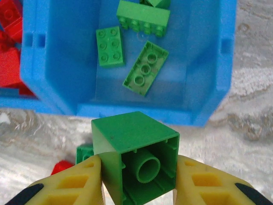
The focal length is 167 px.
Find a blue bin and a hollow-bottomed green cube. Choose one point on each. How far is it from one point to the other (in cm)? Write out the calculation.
Blue bin: pixel (204, 64), depth ≈ 15.1 cm
Hollow-bottomed green cube: pixel (132, 141), depth ≈ 7.4 cm
Difference across the image ≈ 8.2 cm
Depth difference = 15.1 - 7.4 = 7.7 cm
Distance = √(difference across the image² + depth difference²) = √(8.2² + 7.7²) = 11.2 cm
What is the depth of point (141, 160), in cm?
7.7
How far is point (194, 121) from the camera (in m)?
0.168
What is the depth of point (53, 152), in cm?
25.3
